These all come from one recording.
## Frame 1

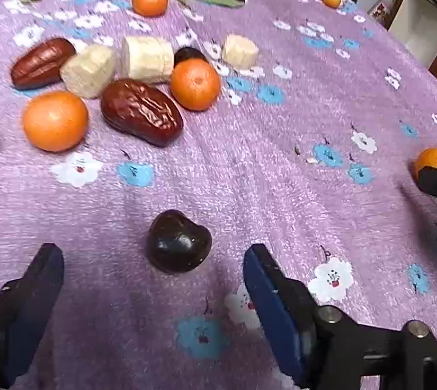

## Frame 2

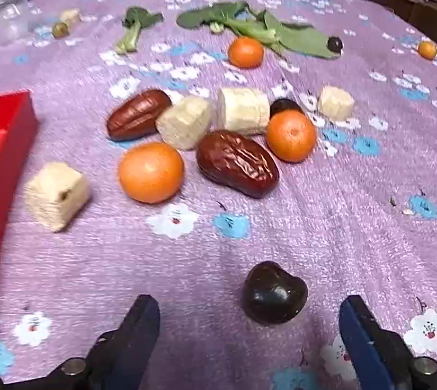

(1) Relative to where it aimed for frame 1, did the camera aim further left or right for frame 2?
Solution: left
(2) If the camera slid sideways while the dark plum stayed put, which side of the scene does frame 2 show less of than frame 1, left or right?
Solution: right
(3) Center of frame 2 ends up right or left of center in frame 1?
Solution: left
